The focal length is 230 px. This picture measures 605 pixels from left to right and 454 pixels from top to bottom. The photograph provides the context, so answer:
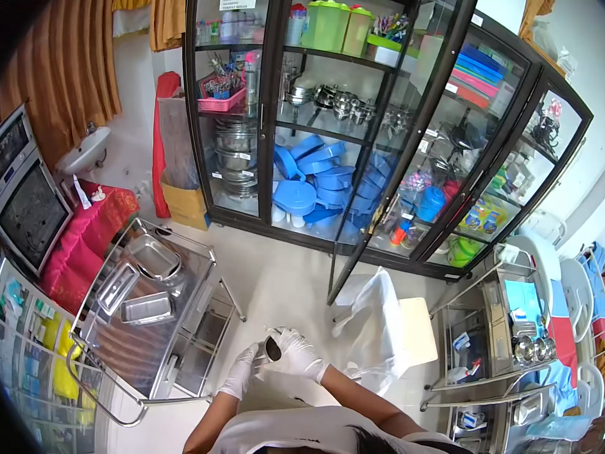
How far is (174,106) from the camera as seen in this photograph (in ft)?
3.897

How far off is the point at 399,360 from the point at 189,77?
150.0cm

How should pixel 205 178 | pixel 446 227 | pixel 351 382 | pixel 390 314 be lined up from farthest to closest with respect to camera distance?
pixel 205 178, pixel 446 227, pixel 390 314, pixel 351 382

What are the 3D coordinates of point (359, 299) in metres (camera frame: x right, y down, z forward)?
(0.235, 0.305, 0.919)

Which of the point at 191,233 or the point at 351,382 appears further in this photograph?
the point at 191,233

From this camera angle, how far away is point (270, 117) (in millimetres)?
979

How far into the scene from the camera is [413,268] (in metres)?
1.542

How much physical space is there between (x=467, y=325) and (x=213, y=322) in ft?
7.241

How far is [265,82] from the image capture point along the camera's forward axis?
83.6 centimetres

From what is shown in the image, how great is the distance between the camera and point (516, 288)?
2.601 ft

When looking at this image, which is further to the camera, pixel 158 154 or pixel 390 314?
pixel 158 154

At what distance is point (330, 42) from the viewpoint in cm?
70.7

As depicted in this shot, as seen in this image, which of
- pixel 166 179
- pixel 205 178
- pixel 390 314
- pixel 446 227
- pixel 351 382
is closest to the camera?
pixel 351 382

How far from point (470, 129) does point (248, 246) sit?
2.212 meters

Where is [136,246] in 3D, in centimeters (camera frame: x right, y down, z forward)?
(-63.7, 7.3, 72.2)

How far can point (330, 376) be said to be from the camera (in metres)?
0.395

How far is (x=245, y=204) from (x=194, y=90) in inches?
34.38

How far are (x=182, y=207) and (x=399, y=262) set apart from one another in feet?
5.552

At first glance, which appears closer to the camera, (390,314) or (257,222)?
(390,314)

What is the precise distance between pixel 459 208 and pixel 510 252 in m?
0.443

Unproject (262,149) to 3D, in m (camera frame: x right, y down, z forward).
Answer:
(-0.207, -0.392, 1.122)

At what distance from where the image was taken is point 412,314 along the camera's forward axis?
1.031m

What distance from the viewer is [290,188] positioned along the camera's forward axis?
1.503m
